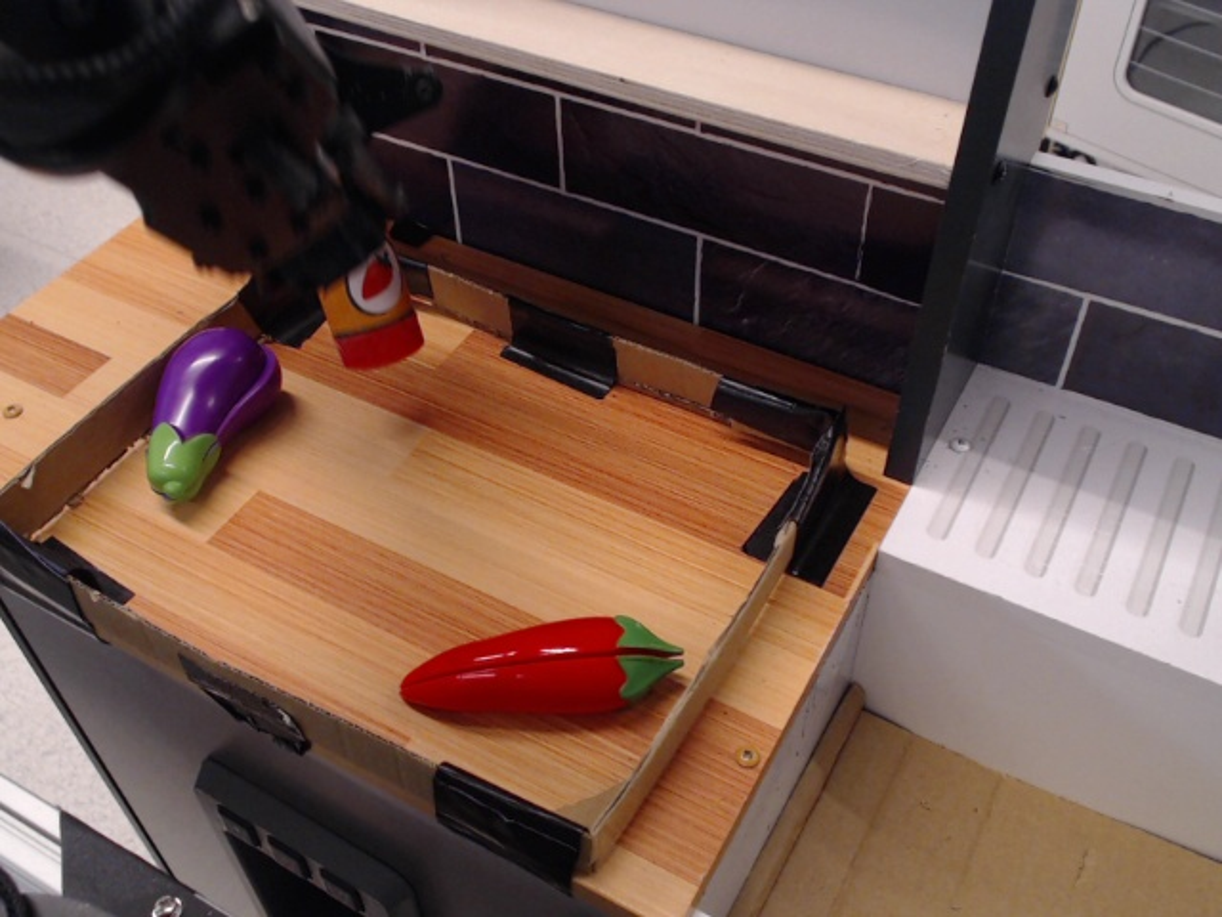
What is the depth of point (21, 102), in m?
0.203
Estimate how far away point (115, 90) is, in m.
0.200
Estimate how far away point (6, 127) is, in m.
0.203
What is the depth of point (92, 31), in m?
0.196
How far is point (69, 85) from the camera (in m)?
0.195
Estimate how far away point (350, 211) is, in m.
0.323
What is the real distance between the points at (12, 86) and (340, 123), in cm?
12.8
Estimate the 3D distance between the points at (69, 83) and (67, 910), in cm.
17.4
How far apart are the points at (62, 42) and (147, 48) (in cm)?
1.5
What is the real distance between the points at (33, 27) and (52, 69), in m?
0.008
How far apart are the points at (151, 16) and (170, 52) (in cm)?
0.7
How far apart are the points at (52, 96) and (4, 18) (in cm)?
2.7
